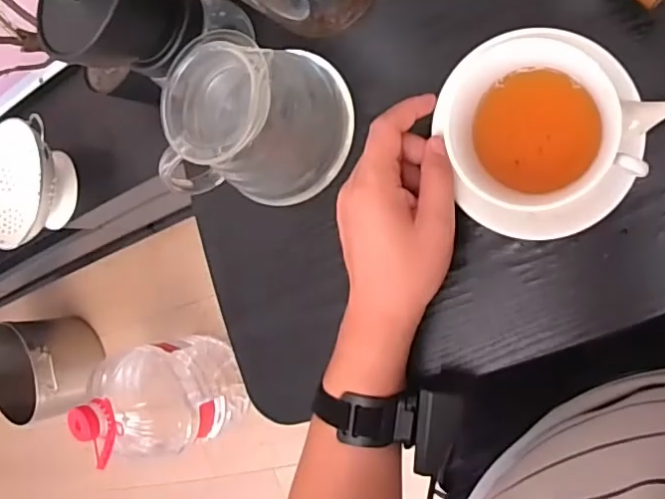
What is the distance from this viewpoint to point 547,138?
366 mm

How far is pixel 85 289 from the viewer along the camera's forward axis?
5.152ft

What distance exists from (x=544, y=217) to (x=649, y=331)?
19.7cm

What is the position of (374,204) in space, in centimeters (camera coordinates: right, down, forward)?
(2.6, -2.8, 37.7)

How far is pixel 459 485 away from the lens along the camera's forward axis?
553 mm

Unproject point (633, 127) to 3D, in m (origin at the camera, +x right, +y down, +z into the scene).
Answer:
(0.195, -0.079, 0.358)

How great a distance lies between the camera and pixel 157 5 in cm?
38.7

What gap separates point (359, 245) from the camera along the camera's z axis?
39.4 centimetres

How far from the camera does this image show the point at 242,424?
1254 mm

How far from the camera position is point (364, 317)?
1.311 feet

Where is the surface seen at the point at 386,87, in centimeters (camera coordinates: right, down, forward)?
(4.0, -12.4, 45.9)

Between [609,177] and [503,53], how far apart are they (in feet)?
0.354

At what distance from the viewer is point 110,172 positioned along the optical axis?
1.079 meters

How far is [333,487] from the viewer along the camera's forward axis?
395mm
